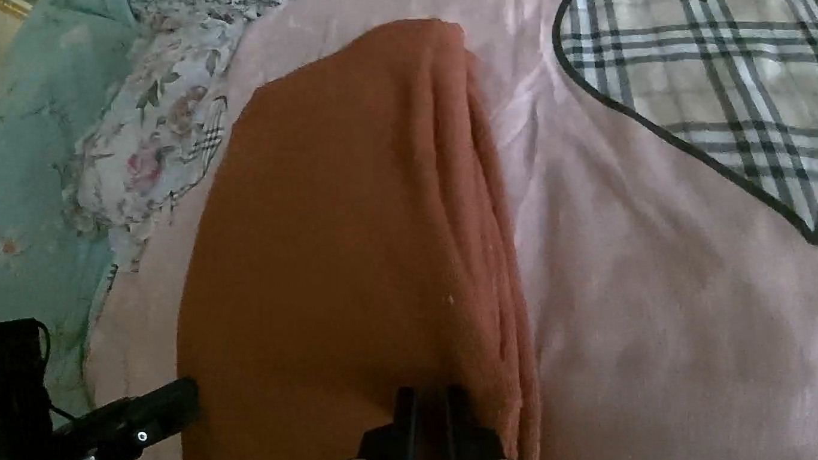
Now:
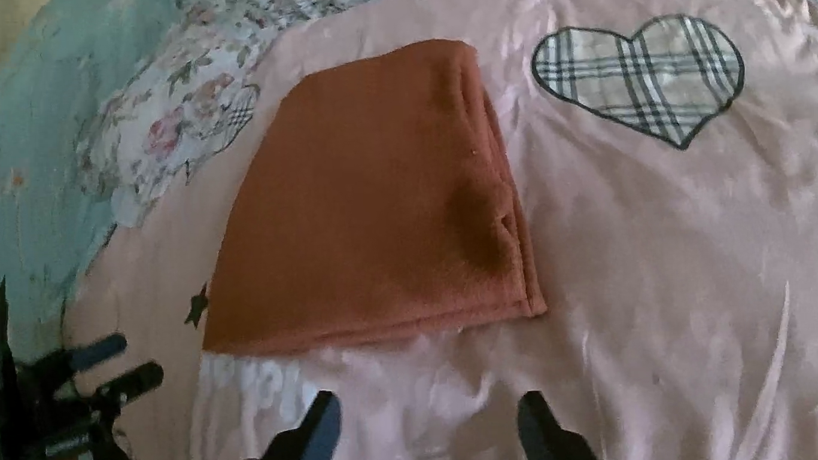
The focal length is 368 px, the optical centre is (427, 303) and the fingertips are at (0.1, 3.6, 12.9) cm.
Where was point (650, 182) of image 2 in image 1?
[759, 335]
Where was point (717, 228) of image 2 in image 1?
out of view
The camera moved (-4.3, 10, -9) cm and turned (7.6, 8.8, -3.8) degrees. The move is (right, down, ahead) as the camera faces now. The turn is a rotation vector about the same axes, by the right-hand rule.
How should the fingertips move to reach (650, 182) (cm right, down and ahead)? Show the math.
Same point in image 1: (759, 335)
Lens distortion: too large to triangulate
Estimated depth: about 18.3 cm
Right of the camera: about 13.3 cm
Down from the camera: about -7.2 cm
Offset = (right, down, depth) - fingertips = (13.3, -7.2, 18.3) - (0.1, 3.6, 12.9) = (13.2, -10.8, 5.4) cm
Between the fingers? no
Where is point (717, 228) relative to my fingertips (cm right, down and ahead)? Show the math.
Same point in image 1: out of view, so can't triangulate
Estimated depth: about 15.1 cm
Right of the camera: about 15.7 cm
Down from the camera: about -4.1 cm
Offset = (right, down, depth) - fingertips = (15.7, -4.1, 15.1) - (0.1, 3.6, 12.9) = (15.6, -7.7, 2.2) cm
Between the fingers? no
